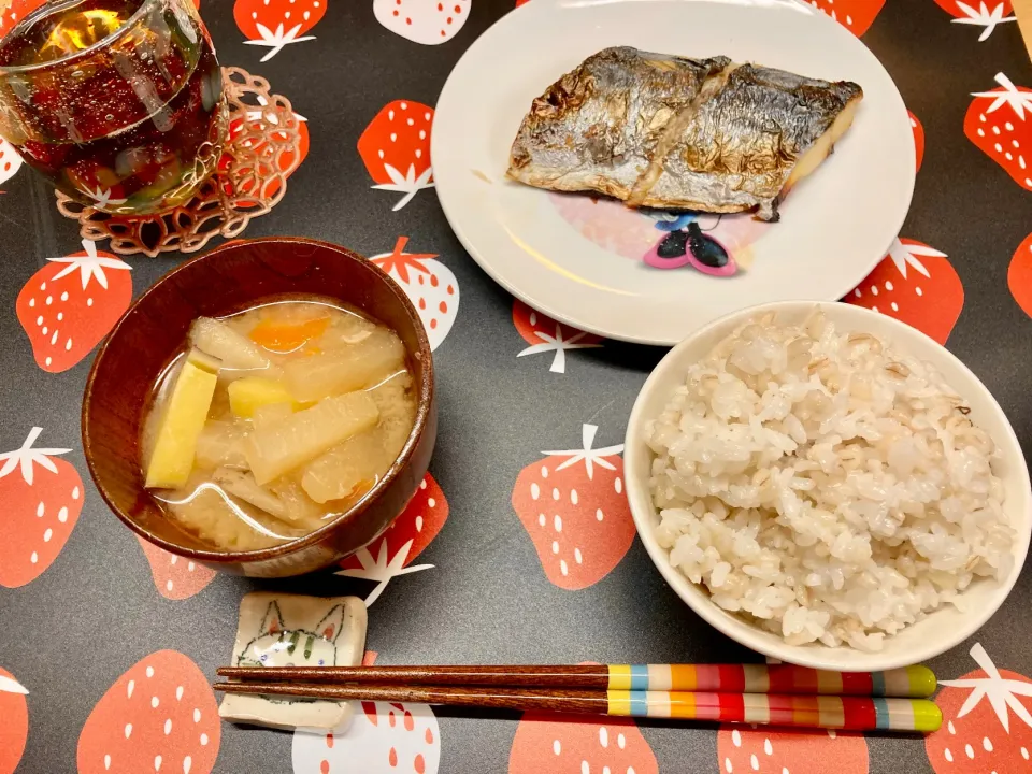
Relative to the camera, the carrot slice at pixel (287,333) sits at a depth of twenty-seven centimetres.
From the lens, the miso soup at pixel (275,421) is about twenty-five centimetres away.
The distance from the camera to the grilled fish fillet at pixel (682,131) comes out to thirty-five centimetres.
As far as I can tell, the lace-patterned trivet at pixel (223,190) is thirty-four centimetres from the camera.
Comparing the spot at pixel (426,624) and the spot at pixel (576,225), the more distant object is the spot at pixel (576,225).
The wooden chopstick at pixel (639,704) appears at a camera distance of twenty-five centimetres.
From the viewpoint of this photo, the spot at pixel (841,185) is thirty-three centimetres away.
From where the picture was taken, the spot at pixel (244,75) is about thirty-seven centimetres away.
